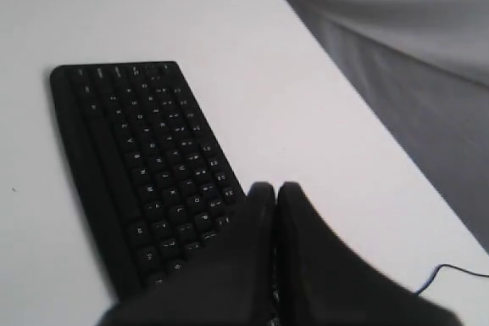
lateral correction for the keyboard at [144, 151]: Left.
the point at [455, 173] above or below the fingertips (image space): Above.
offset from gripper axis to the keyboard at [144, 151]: Left 123 millimeters and down 103 millimeters.
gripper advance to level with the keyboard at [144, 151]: 276 millimeters.
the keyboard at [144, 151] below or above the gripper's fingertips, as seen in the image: Above.
